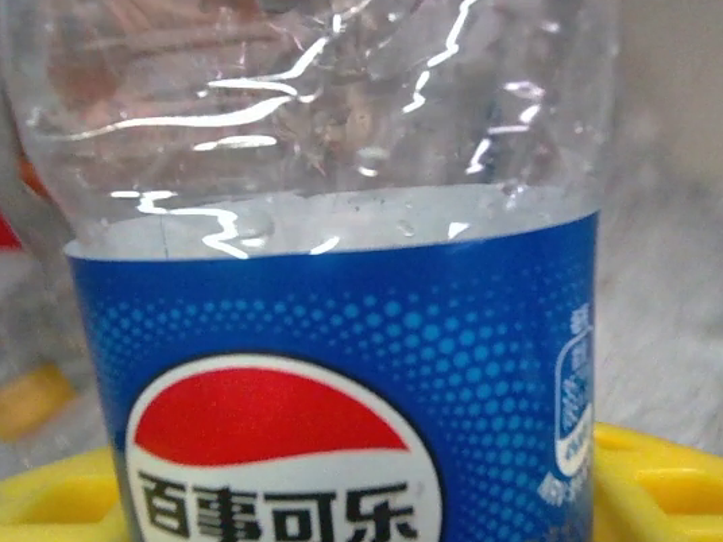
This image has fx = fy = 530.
does the camera sit more than 10 cm from the spot at pixel column 7, row 285
(yes/no) -> Yes.
What's the distance from my viewpoint to the spot at pixel column 397, row 263 in centimeters? -> The spot at pixel column 397, row 263 sits 4.8 cm from the camera.
Which is closest to the camera between the spot at pixel column 681, row 471 and the spot at pixel column 8, row 115? -> Of the spot at pixel column 681, row 471 and the spot at pixel column 8, row 115, nearest the camera position is the spot at pixel column 681, row 471.
Depth-wise, which is further back, the spot at pixel column 695, row 185 or the spot at pixel column 20, row 206? -> Between the spot at pixel column 20, row 206 and the spot at pixel column 695, row 185, the one that lies farther from the camera is the spot at pixel column 695, row 185.
In the actual world, the spot at pixel column 20, row 206 is how far from the spot at pixel column 8, row 115 in centimeters? -> The spot at pixel column 20, row 206 and the spot at pixel column 8, row 115 sit about 4.9 cm from each other.
What's the distance from my viewpoint to the spot at pixel column 62, row 282 in centimeters? -> Looking through the camera, the spot at pixel column 62, row 282 is about 25.3 cm away.
